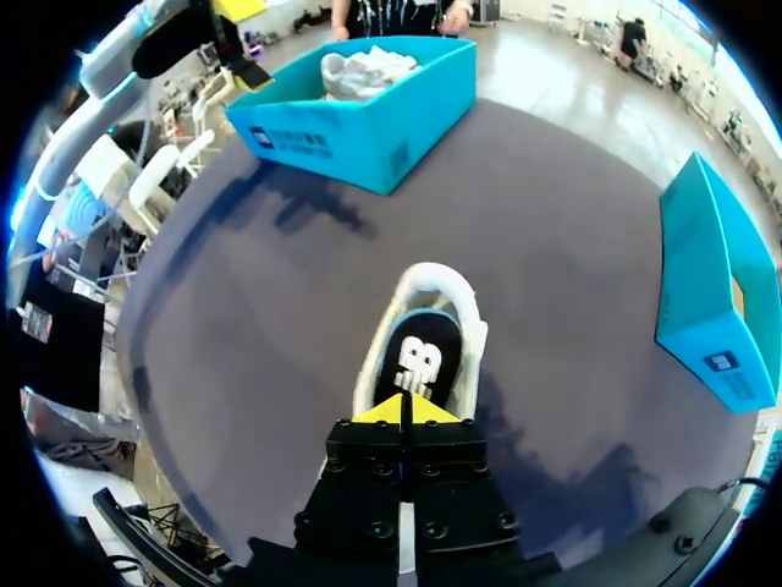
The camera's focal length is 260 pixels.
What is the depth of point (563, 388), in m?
0.22
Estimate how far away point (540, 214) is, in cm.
28.7
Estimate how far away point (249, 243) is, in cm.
33.4
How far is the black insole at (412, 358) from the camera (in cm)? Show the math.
Real size ≈ 5.0 cm
Edges: (384, 351), (458, 371)
Size in the image = sqrt((458 - 384)^2 + (371 - 351)^2) = 77 px
Depth = focal length * real size / size in the image = 260 * 5.0 / 77 = 16.9 cm
